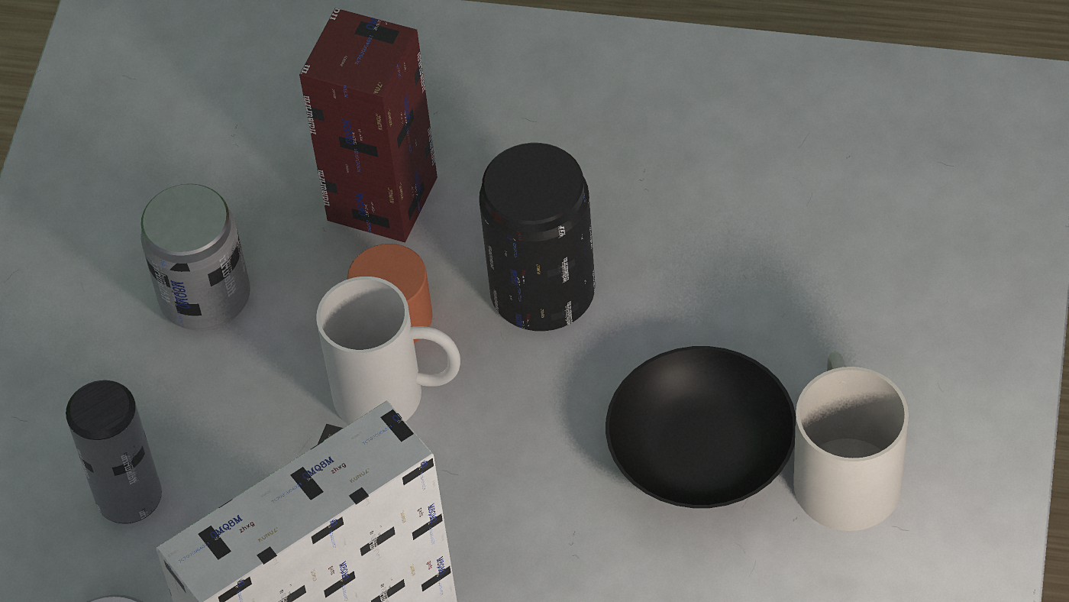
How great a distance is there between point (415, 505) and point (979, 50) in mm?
1596

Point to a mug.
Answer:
[851, 430]

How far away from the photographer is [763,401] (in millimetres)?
2349

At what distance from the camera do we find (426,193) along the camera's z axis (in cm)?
249.6

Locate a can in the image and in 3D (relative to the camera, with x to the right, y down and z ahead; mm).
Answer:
(114, 451), at (-318, 114, 2247)

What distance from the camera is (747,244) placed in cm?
245.7

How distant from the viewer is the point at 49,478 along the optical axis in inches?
93.15

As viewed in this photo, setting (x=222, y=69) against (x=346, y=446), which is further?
(x=222, y=69)

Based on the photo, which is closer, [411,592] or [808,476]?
[411,592]

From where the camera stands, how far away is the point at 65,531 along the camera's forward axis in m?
2.337

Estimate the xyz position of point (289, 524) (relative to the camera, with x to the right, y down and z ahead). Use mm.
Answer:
(-162, 148, 1962)

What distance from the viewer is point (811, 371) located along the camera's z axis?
2.383 m

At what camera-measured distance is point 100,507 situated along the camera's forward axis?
2.328m

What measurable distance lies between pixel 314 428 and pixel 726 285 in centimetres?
35.8

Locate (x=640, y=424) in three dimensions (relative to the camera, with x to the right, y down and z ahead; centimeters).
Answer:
(8.4, 9.8, 235.1)

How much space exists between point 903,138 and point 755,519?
393 millimetres

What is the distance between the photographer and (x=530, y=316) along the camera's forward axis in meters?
2.397

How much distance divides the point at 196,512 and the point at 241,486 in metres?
0.042
